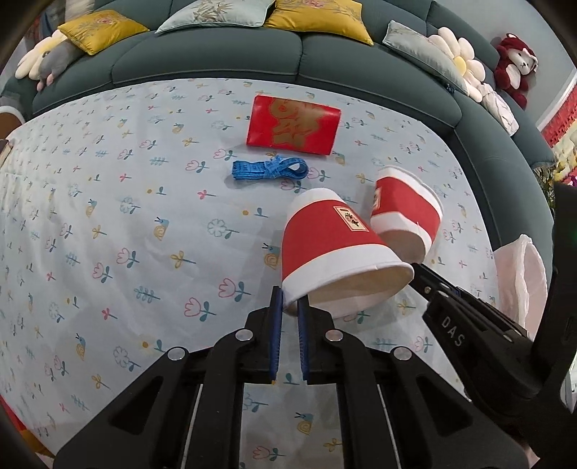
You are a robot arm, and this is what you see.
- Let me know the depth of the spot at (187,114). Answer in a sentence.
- Relative to the camera, the spot at (187,114) sits at a depth of 23.2cm.
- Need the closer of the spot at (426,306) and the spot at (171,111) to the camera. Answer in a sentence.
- For the spot at (426,306) versus the spot at (171,111), closer to the camera is the spot at (426,306).
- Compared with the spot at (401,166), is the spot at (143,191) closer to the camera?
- Yes
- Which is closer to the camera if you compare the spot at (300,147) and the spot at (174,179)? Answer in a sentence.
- Between the spot at (300,147) and the spot at (174,179), the lens is nearest to the spot at (174,179).
